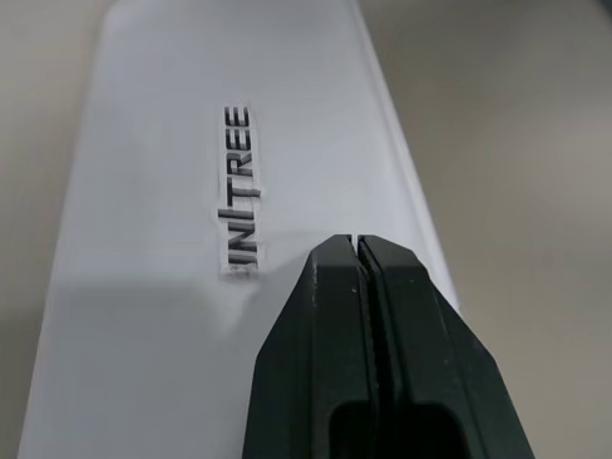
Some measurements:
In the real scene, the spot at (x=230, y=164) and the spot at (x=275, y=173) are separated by one centimetre, point to point.
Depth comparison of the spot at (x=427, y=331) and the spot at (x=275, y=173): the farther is the spot at (x=275, y=173).
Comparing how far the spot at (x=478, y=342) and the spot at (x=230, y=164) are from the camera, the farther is the spot at (x=230, y=164).
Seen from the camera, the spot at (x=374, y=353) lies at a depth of six centimetres.
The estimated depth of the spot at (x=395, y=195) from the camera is twelve centimetres.
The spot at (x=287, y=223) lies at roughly eleven centimetres from the camera.
